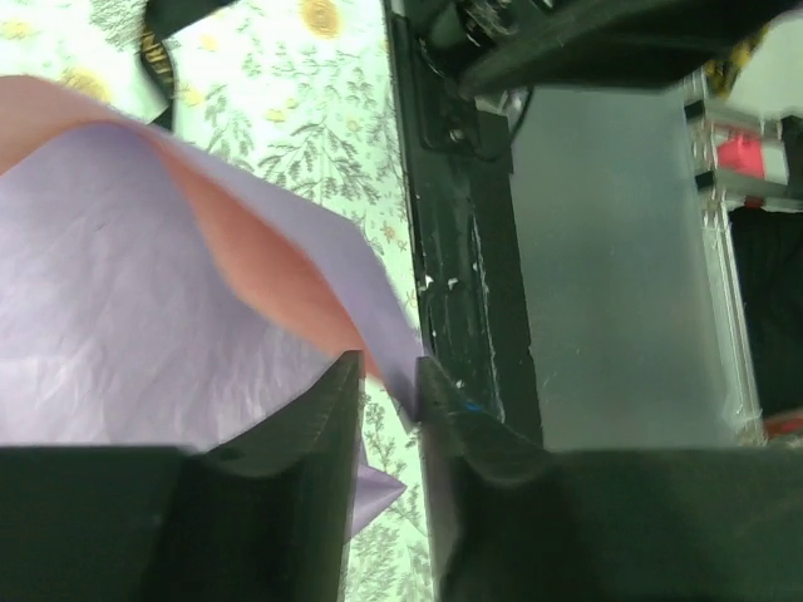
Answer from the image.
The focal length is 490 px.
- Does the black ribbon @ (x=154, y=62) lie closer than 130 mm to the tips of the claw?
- Nope.
